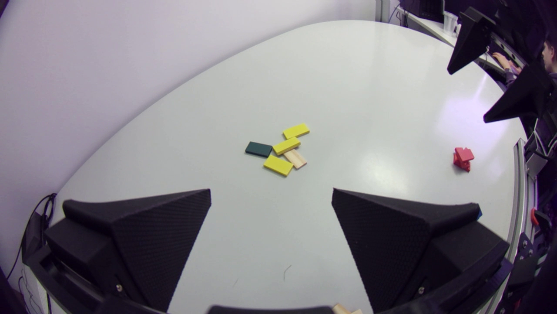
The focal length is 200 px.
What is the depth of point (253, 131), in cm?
35.9
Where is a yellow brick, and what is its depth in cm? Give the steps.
Location: (275, 164)
Edge pixels: (266, 159), (290, 170)
Apparent span = sqrt((290 - 266)^2 + (170 - 159)^2) = 26 px
Real span ≈ 4.1 cm
Depth = focal length * real span / apparent span = 200 * 4.1 / 26 = 31.5 cm
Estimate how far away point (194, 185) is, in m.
0.304
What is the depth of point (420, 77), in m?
0.392
